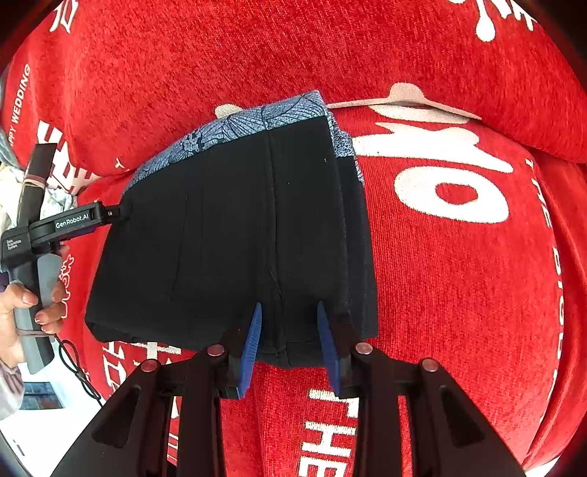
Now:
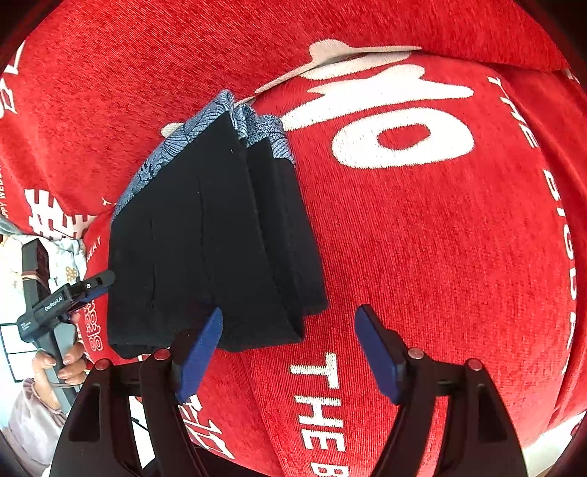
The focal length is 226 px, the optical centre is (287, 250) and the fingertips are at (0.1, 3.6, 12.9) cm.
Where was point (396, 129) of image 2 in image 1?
[452, 185]
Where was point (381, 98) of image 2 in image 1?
[442, 153]
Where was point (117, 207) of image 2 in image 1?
[141, 172]
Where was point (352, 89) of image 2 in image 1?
[418, 136]
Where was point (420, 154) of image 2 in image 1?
[467, 213]
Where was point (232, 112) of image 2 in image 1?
[326, 117]
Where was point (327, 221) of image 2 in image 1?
[380, 252]
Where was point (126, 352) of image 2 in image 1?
[107, 336]
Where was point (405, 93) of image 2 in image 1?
[462, 155]
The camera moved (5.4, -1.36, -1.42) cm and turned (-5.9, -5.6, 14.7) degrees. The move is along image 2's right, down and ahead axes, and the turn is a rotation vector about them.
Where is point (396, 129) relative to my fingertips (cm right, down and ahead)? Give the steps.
Same point in image 1: (452, 185)
Lens distortion: too large to triangulate
Depth ≈ 15.2 cm
Right of the camera ≈ 9.2 cm
Down from the camera ≈ -10.1 cm
From the fingertips = (right, down, depth) - fingertips = (9.2, -10.1, 15.2) - (0.1, 3.6, 12.9) = (9.1, -13.7, 2.3) cm
Would closing now pinch that exact spot? no
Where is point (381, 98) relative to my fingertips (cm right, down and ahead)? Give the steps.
Same point in image 1: (442, 153)
Lens distortion: too large to triangulate
Depth ≈ 16.0 cm
Right of the camera ≈ 8.7 cm
Down from the camera ≈ -14.0 cm
From the fingertips = (right, down, depth) - fingertips = (8.7, -14.0, 16.0) - (0.1, 3.6, 12.9) = (8.6, -17.6, 3.1) cm
Would closing now pinch that exact spot? no
